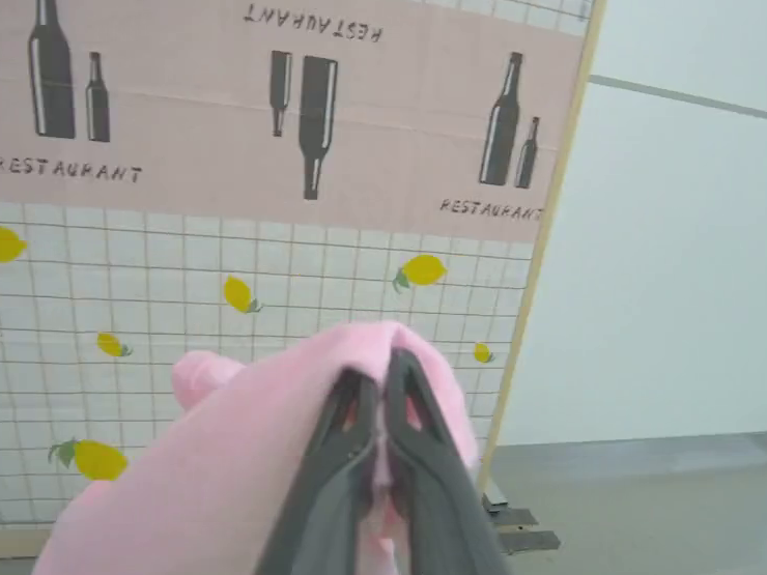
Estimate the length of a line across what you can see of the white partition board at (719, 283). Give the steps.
True span ≈ 78.3 cm
Edge pixels: (683, 436), (759, 117)
Apparent span = sqrt((759 - 683)^2 + (436 - 117)^2) = 328 px
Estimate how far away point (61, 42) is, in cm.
58.0
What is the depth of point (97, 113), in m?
0.617
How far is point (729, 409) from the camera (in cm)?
133.0
